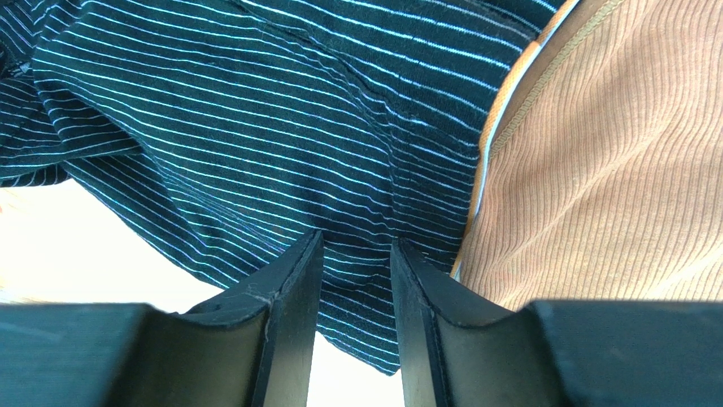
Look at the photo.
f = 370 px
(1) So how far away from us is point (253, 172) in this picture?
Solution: 5.9 inches
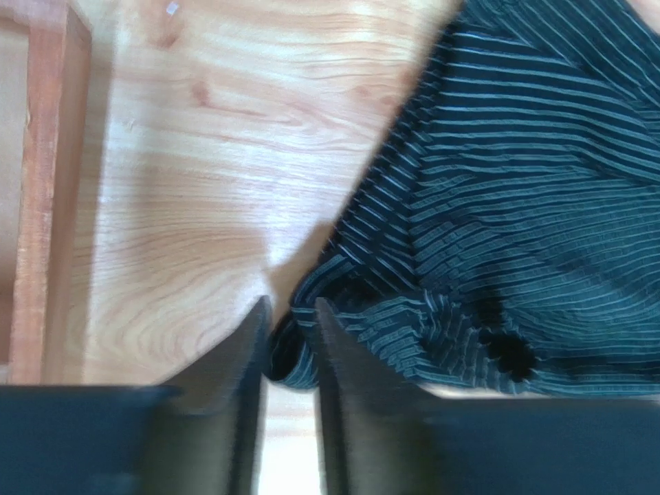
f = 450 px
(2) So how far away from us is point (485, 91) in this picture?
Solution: 7.4 inches
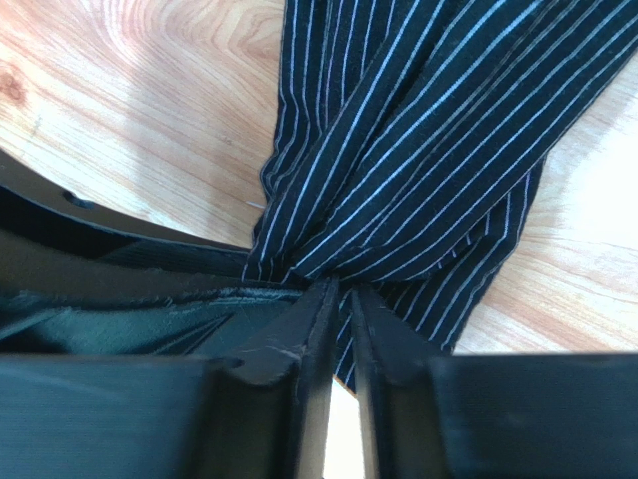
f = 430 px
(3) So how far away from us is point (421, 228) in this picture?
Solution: 4.8 inches
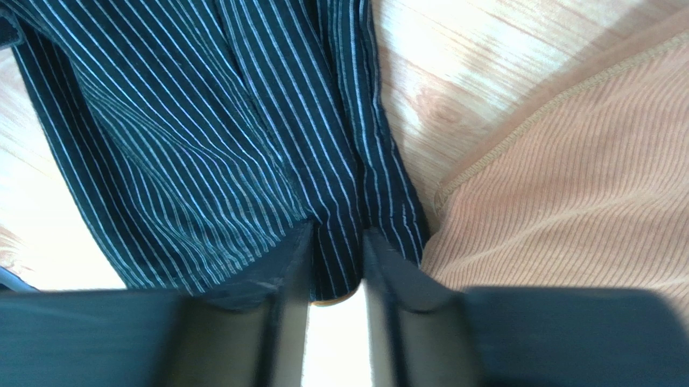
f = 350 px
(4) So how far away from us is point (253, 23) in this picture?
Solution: 4.9 inches
